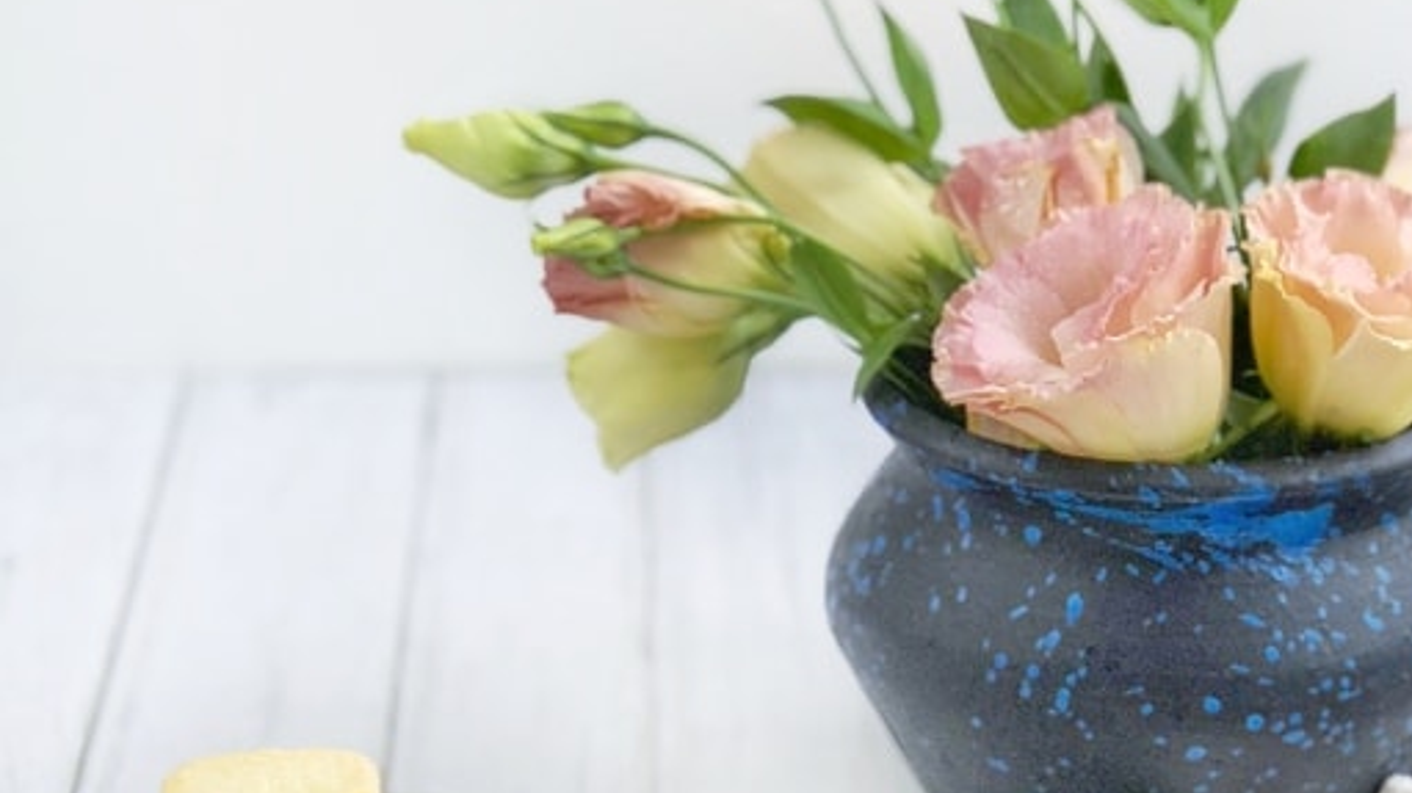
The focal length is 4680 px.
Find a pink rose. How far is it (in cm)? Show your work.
Position in the image: (1098, 332)
Endpoints: (946, 399), (1239, 272)
Apparent span = √((1239 - 946)² + (399 - 272)²) = 319 px
Actual span ≈ 6.5 cm
Depth = focal length · actual span / apparent span = 4680 · 6.5 / 319 = 95.4 cm
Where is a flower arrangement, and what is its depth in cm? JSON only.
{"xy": [1026, 219], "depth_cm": 97.9}
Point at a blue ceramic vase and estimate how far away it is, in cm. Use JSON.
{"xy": [1164, 636], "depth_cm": 99.0}
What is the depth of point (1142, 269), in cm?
94.8
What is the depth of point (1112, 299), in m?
0.951
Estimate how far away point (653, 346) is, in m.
1.033
